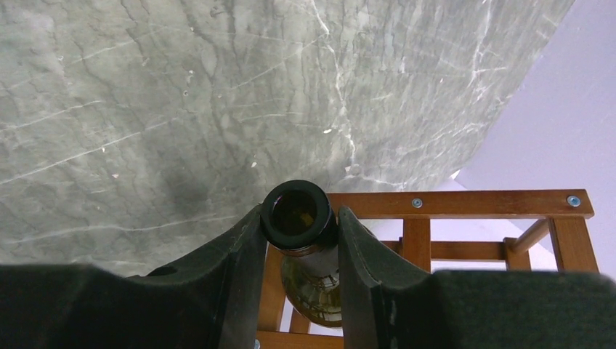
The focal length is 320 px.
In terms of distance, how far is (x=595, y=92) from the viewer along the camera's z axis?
44.7 centimetres

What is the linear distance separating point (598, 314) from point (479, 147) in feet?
2.154

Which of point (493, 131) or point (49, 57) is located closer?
point (49, 57)

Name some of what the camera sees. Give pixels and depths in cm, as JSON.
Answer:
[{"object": "wine rack", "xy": [465, 204], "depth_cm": 22.9}, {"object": "bottle", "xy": [314, 280], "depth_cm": 17.7}]

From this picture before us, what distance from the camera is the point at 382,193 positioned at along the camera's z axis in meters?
0.246

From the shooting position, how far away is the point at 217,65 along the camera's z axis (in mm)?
158

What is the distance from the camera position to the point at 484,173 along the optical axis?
628mm

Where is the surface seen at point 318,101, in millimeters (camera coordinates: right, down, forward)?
(3, -51, 225)

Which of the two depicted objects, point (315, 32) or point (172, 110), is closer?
point (172, 110)

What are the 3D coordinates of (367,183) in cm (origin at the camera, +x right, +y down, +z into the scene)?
(6.4, 1.3, 37.8)

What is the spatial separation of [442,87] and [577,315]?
34.5 centimetres

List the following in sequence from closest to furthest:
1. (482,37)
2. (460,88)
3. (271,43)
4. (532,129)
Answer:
(271,43)
(482,37)
(460,88)
(532,129)

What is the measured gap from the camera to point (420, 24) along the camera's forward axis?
0.792 ft

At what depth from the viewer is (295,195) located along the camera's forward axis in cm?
13.3

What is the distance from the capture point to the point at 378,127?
1.003ft

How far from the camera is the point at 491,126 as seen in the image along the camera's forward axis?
0.570m

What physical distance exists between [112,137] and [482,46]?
355 millimetres

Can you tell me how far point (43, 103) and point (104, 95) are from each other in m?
0.021
